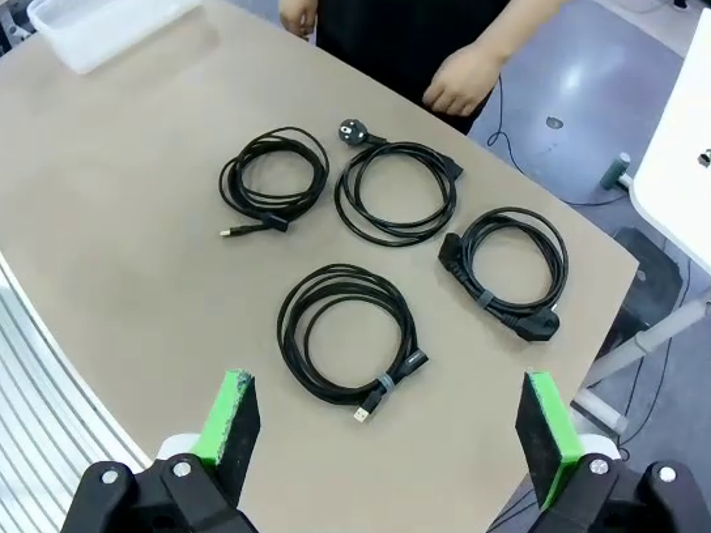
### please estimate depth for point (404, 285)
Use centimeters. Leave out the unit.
55.7

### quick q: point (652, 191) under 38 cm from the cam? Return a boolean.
False

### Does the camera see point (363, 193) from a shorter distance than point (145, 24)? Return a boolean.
True

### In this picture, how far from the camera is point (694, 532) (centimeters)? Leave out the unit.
6.4

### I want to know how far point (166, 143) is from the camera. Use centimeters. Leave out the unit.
63.9

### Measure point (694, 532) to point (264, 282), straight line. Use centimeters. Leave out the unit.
51.5

